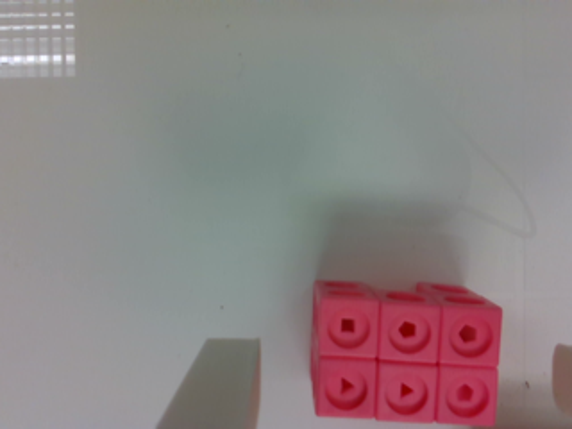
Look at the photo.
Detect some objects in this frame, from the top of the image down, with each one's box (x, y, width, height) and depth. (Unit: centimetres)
1. pink plastic cube block: [313, 281, 66, 77]; 18.2 cm
2. pink plastic cube block: [416, 282, 61, 13]; 20.5 cm
3. pink plastic cube block: [377, 291, 65, 74]; 18.2 cm
4. pink plastic cube block: [433, 295, 69, 71]; 18.1 cm
5. pink plastic cube block: [313, 358, 64, 60]; 18.4 cm
6. pink plastic cube block: [375, 361, 63, 61]; 18.3 cm
7. pink plastic cube block: [436, 366, 61, 61]; 18.4 cm

